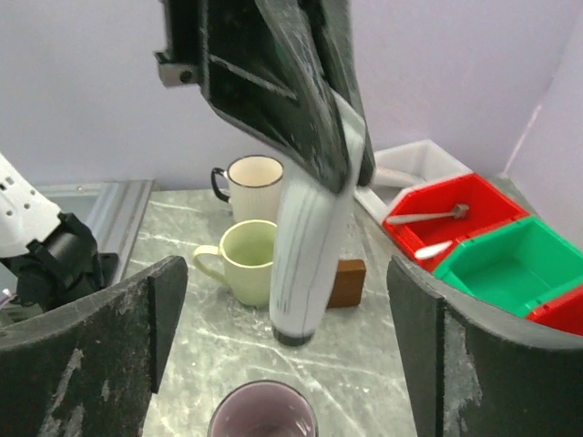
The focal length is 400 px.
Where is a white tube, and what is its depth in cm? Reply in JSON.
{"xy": [314, 213], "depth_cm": 15.7}
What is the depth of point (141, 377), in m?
0.108
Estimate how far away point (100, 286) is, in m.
0.533
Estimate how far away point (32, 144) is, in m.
0.680
